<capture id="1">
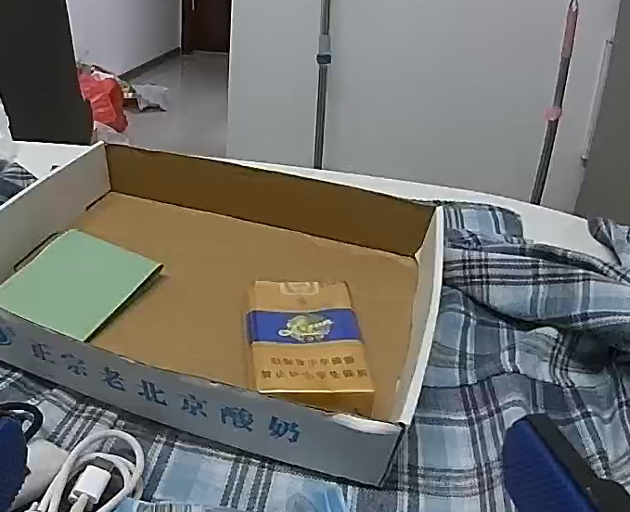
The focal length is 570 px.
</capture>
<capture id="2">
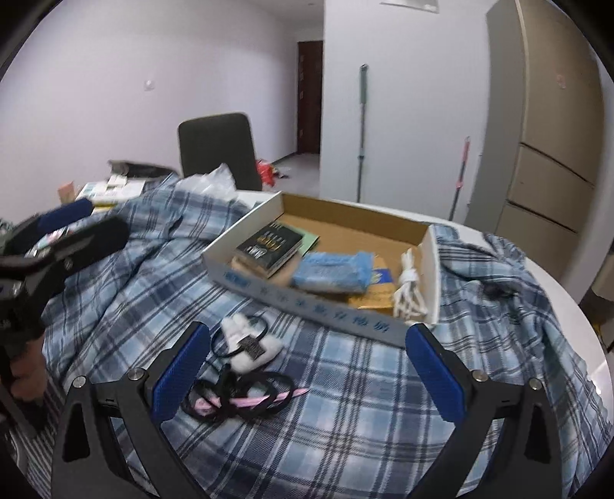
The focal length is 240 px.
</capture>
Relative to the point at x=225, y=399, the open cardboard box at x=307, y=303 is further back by 66mm.
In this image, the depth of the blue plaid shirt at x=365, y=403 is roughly 154mm.
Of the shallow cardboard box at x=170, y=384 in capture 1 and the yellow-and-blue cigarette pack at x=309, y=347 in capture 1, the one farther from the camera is the yellow-and-blue cigarette pack.
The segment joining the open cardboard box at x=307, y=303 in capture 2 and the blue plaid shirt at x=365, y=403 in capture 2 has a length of 100mm.
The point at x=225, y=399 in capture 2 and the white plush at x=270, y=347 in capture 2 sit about 56mm from each other.
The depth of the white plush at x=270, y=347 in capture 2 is 175mm.
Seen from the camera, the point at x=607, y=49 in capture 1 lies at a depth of 1197mm.
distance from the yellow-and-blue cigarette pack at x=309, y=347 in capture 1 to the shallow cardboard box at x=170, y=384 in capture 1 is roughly 70mm
